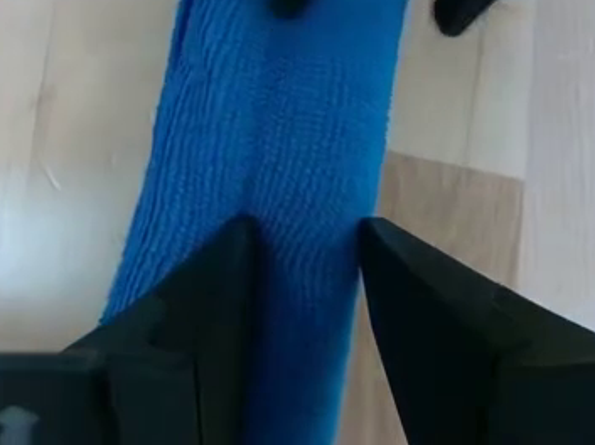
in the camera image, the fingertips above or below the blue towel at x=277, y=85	Below.
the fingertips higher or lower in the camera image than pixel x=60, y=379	Higher.
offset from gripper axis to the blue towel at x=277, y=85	Left: 0.5 centimetres / up: 3.1 centimetres.
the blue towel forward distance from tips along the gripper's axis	0.5 centimetres.
